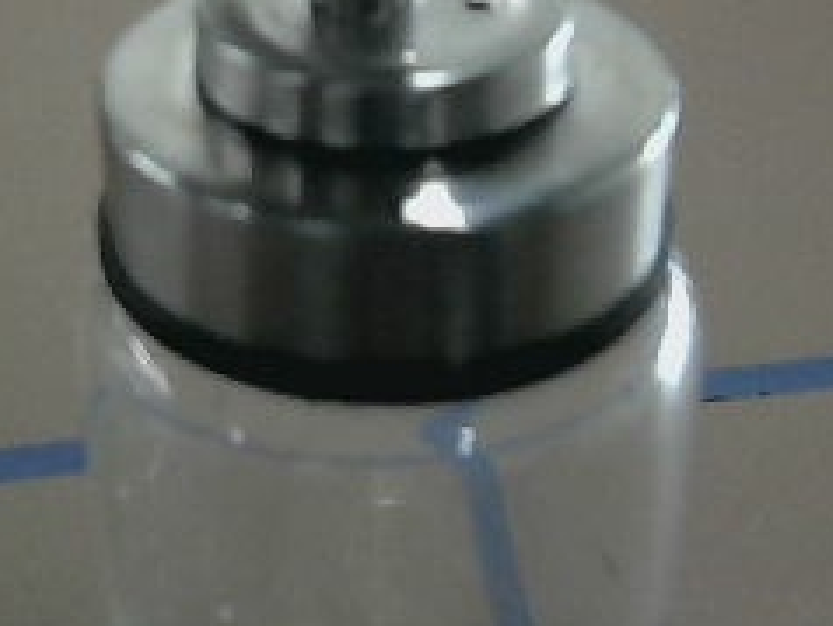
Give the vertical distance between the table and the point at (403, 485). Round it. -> 14 cm
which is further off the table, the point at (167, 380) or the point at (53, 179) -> The point at (167, 380)
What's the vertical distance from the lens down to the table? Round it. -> 24 cm
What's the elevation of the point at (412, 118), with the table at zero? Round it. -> 17 cm
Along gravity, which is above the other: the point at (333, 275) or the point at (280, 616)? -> The point at (333, 275)
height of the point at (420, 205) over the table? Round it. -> 17 cm
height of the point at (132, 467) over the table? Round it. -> 14 cm
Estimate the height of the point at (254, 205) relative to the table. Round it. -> 17 cm
